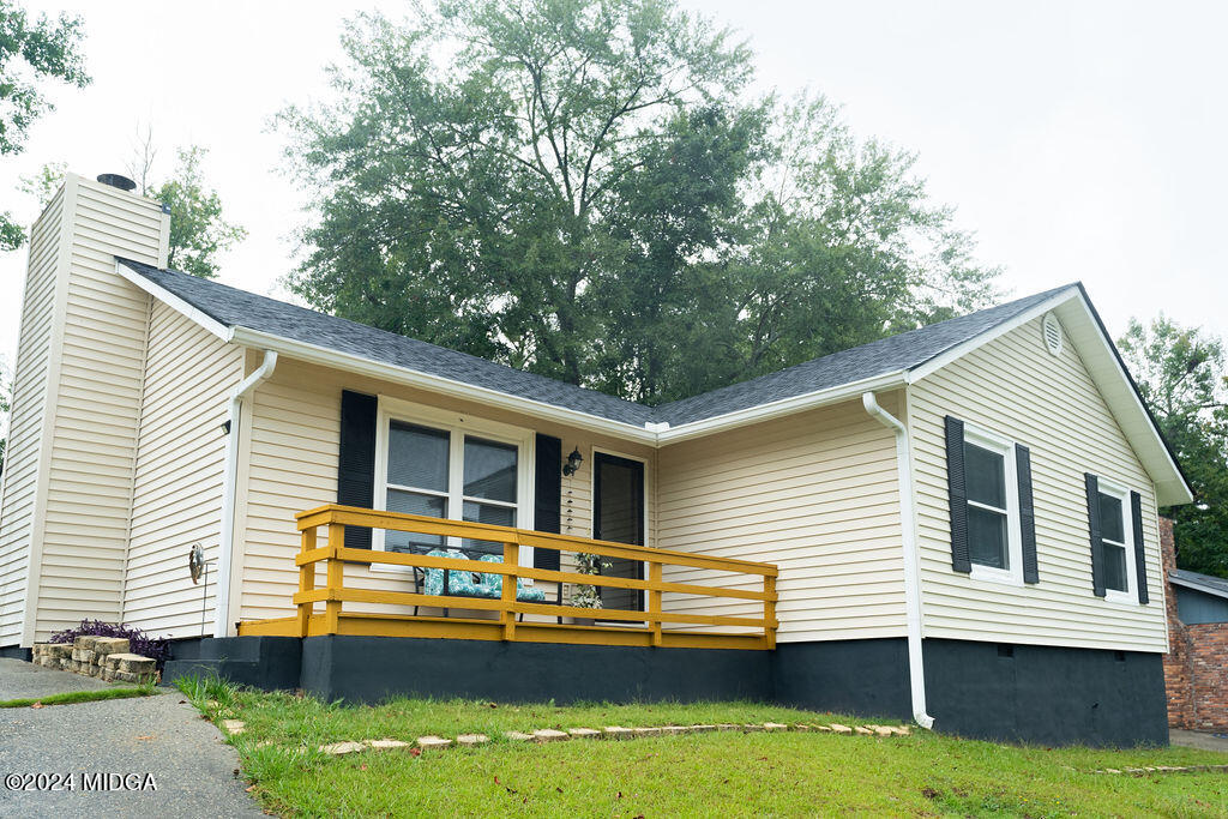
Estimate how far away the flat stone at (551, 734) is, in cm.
634.8
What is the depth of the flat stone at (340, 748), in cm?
548.0
